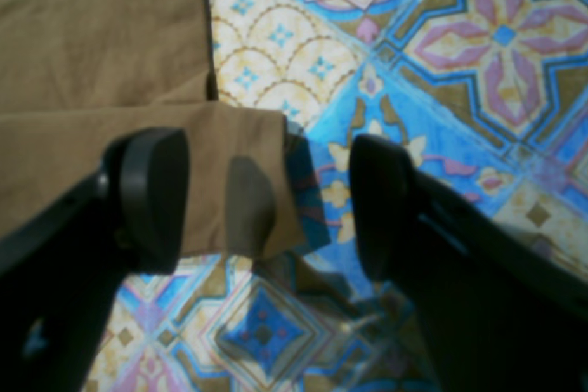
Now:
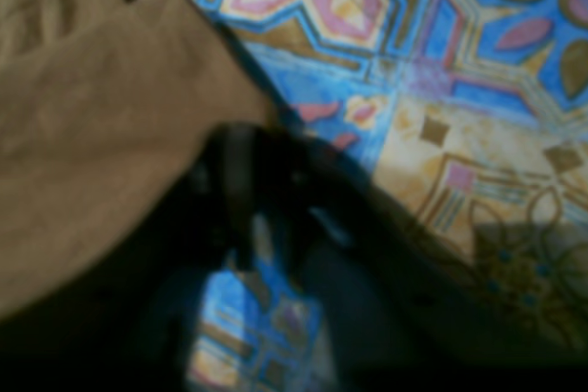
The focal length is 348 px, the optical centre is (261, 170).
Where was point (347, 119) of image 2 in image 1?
[477, 182]
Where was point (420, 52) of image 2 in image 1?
[552, 152]
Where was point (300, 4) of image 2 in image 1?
[473, 73]
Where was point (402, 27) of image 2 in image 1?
[548, 127]
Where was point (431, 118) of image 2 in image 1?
[540, 205]
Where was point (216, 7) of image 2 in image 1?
[401, 46]
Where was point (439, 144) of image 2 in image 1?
[538, 226]
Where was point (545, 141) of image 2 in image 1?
out of view
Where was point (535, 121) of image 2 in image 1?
out of view
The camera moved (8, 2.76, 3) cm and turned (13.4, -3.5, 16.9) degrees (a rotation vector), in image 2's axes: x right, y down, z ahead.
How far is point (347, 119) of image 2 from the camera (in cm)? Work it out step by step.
Same point in image 1: (477, 182)
Lens distortion: small
With the camera's turn undone = (477, 182) rotated by (-13.4, 3.5, -16.9) degrees = (517, 195)
Parallax in x = 517 - 347 = 170 px
Pixels from centre = 517 - 261 = 256 px
Depth = (focal length * move right - pixels from centre * move ahead) / parallax = (348 * 8 - 256 * 3) / 170 = (2784 - 768) / 170 = 2016 / 170 = 11.9 cm
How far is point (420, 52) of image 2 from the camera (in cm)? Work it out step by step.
Same point in image 1: (552, 152)
Lens distortion: small
With the camera's turn undone = (552, 152) rotated by (-13.4, 3.5, -16.9) degrees = (579, 143)
Parallax in x = 579 - 420 = 159 px
Pixels from centre = 579 - 261 = 318 px
Depth = (focal length * move right - pixels from centre * move ahead) / parallax = (348 * 8 - 318 * 3) / 159 = (2784 - 954) / 159 = 1830 / 159 = 11.5 cm
